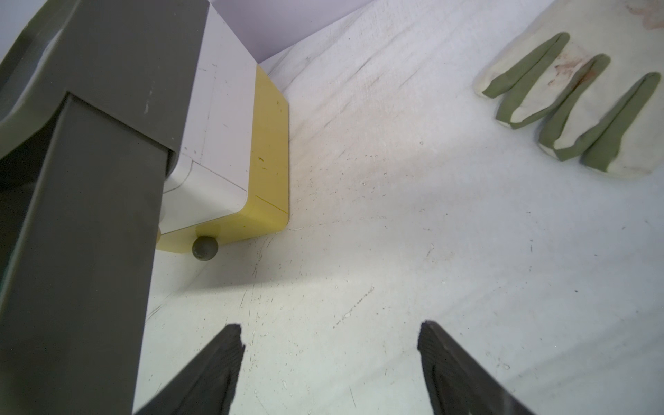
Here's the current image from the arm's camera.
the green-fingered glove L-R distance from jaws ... 21.5 cm to the right.
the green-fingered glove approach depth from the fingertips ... 16.6 cm.
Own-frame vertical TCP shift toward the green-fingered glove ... Up.
